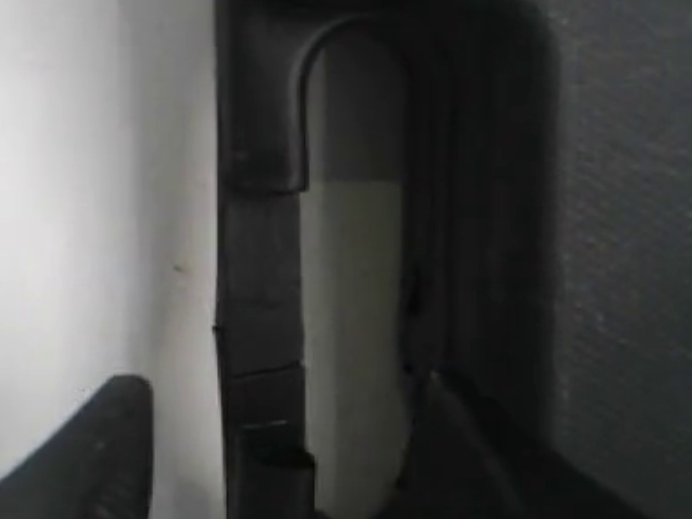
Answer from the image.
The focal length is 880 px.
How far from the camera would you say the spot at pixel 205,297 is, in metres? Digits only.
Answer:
0.179
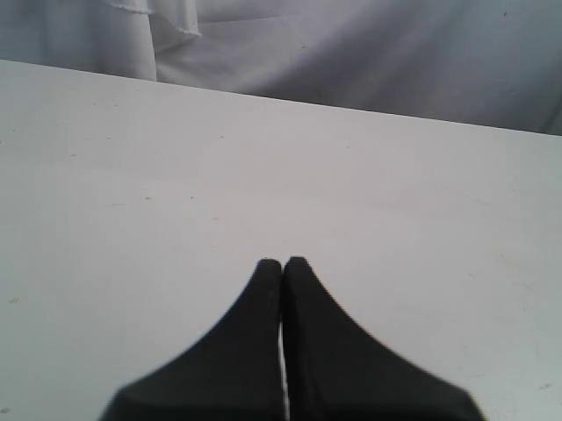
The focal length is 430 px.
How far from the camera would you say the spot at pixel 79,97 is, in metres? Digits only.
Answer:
0.587
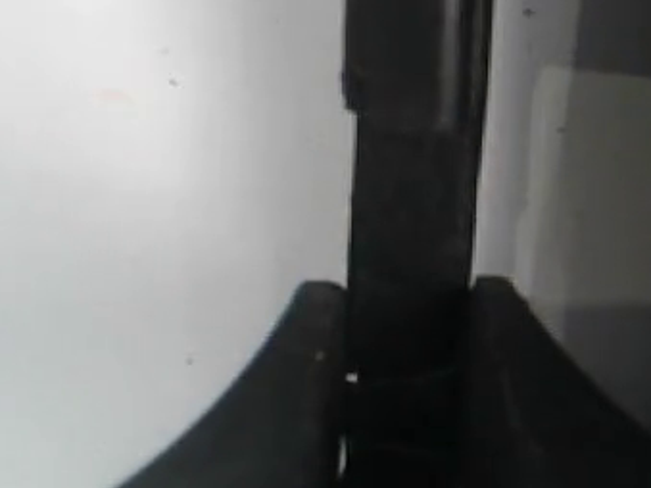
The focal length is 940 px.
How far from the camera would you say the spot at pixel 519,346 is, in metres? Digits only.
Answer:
0.099
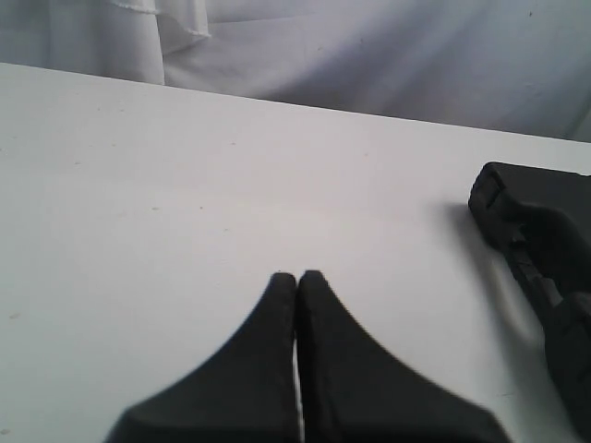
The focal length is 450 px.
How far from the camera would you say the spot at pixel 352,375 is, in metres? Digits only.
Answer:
0.069
